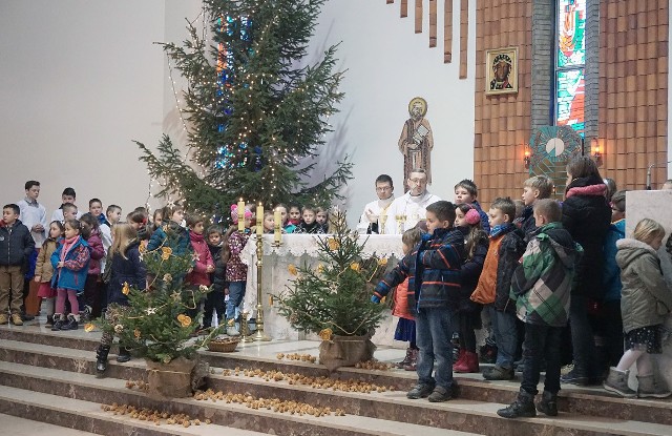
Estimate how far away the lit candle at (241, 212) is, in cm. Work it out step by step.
Endpoints: (241, 197), (242, 231)
Actual size ≈ 33.8 cm
Apparent size = sqrt((242 - 241)^2 + (231 - 197)^2) = 34 px
Focal length ≈ 840 px
Depth = focal length * actual size / apparent size = 840 * 33.8 / 34 = 835.1 cm
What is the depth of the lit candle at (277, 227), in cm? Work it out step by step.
Endpoints: (278, 208), (278, 245)
Actual size ≈ 36.6 cm
Apparent size = 245 - 208 = 37 px
Depth = focal length * actual size / apparent size = 840 * 36.6 / 37 = 830.9 cm
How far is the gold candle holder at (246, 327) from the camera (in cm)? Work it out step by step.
Endpoints: (247, 312), (246, 343)
Actual size ≈ 30.8 cm
Apparent size = sqrt((247 - 246)^2 + (343 - 312)^2) = 31 px
Depth = focal length * actual size / apparent size = 840 * 30.8 / 31 = 834.6 cm
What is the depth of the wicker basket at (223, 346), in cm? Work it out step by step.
Endpoints: (206, 345), (237, 345)
Actual size ≈ 28.1 cm
Apparent size = 237 - 206 = 31 px
Depth = focal length * actual size / apparent size = 840 * 28.1 / 31 = 761.4 cm
